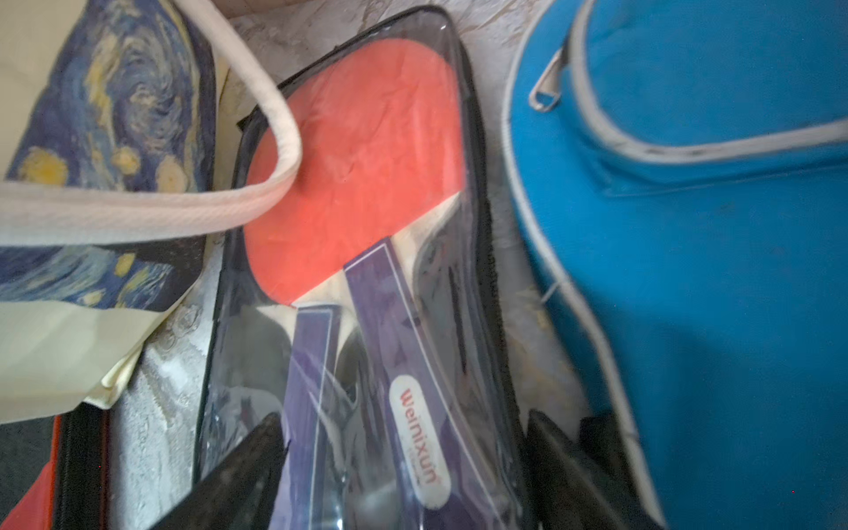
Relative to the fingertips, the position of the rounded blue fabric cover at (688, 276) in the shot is higher.
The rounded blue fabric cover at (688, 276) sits 90 mm from the gripper's fingertips.
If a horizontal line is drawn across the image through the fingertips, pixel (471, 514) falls below it.
